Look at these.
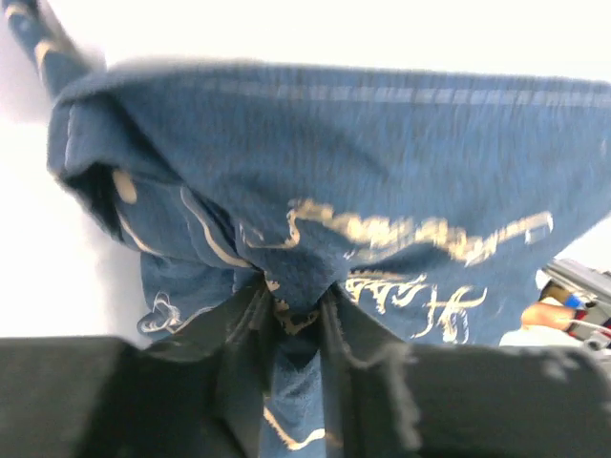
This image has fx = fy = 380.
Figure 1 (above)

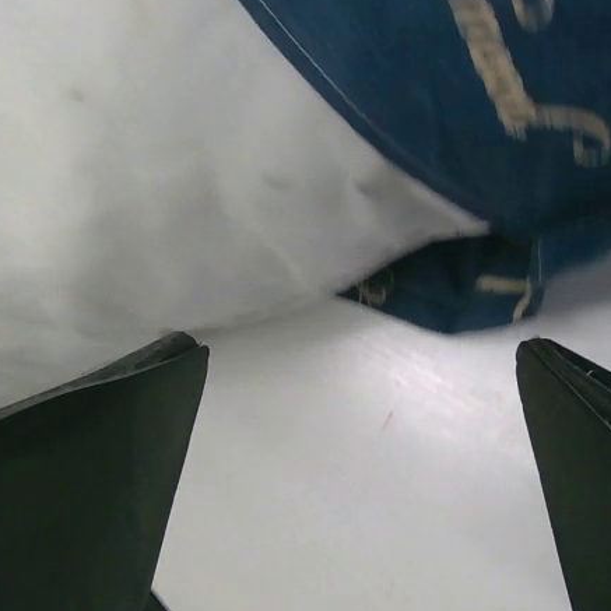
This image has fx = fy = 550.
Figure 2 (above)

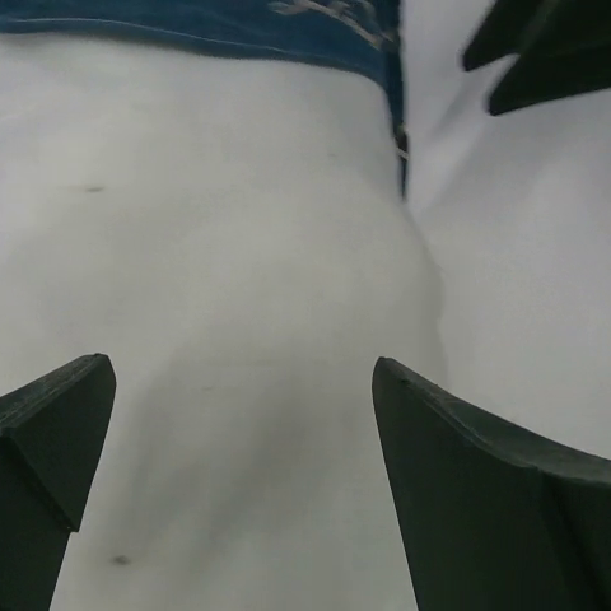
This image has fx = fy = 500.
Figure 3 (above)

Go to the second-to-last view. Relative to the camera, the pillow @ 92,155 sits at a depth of 0.194 m.
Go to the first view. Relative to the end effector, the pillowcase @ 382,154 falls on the right.
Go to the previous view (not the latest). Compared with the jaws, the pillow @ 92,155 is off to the left.
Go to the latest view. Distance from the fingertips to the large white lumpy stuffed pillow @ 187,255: 0.092 m.
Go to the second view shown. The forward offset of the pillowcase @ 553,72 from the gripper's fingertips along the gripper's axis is 0.062 m.
